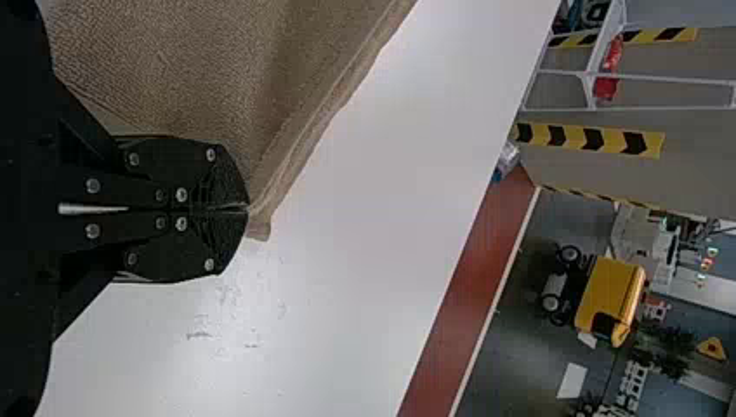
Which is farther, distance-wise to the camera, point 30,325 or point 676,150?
point 676,150

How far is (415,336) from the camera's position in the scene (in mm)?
475

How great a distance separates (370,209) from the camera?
0.36 m

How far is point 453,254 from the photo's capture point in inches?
19.65

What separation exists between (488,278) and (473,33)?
2441mm

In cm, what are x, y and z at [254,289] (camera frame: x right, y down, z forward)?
(-9.0, 6.2, 28.5)

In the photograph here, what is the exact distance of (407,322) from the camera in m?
0.45

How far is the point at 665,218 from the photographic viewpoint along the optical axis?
7.31 m

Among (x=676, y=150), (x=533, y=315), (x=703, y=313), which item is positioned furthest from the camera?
(x=703, y=313)

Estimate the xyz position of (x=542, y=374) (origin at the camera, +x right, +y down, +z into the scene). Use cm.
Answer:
(199.9, 198.4, 443.3)

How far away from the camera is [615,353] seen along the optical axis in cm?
888.1

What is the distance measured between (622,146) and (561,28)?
96.3 cm

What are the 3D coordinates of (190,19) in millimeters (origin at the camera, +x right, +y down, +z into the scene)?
(-100, -102, 204)

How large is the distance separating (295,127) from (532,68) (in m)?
0.45

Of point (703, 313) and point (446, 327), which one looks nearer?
point (446, 327)

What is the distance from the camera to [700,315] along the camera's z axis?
1031.6 cm

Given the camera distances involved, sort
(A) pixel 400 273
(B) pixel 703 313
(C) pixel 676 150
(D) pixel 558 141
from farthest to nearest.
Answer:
(B) pixel 703 313 → (D) pixel 558 141 → (C) pixel 676 150 → (A) pixel 400 273

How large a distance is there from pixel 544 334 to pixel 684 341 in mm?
9512

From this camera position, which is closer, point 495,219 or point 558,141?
point 558,141

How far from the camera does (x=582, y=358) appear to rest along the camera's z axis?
6247 millimetres

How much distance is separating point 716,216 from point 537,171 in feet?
3.29

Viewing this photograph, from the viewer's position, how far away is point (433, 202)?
43.8 centimetres

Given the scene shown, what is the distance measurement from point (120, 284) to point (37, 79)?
149 millimetres
